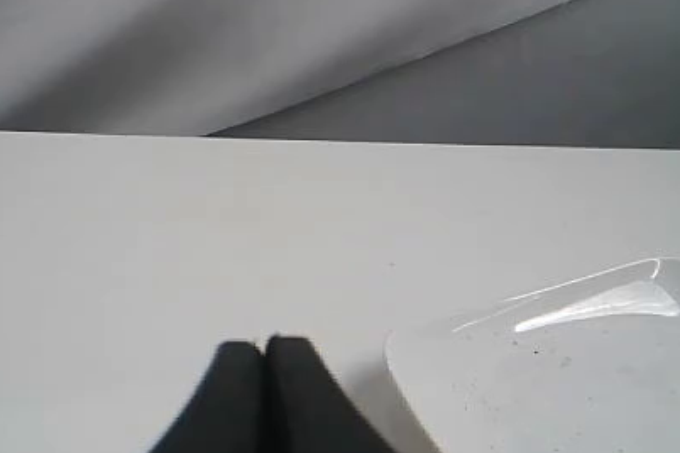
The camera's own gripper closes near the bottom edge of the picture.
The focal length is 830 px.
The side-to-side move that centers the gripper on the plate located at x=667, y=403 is 18.7 centimeters right.
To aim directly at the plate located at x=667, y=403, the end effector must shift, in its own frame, down.
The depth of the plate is 38.8 centimeters.
